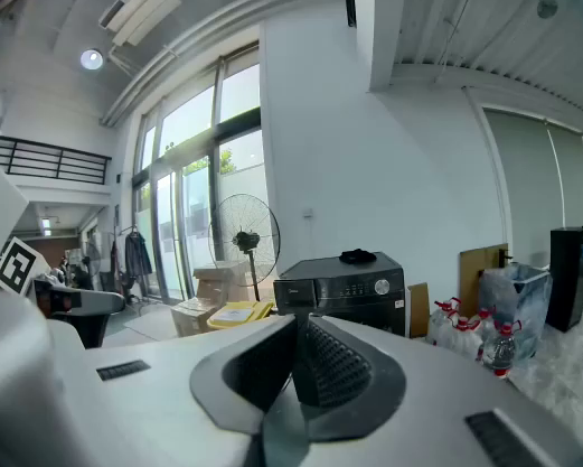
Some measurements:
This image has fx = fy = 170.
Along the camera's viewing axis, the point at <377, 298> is 2.2 ft out.
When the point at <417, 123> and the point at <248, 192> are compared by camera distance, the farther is the point at <248, 192>.
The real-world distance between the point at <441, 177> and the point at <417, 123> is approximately 1.9 ft.
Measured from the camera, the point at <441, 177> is 3.9 ft away.
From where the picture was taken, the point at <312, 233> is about 5.2 ft away.
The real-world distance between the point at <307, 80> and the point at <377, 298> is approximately 7.2 ft.
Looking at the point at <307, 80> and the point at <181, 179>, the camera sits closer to the point at <307, 80>.
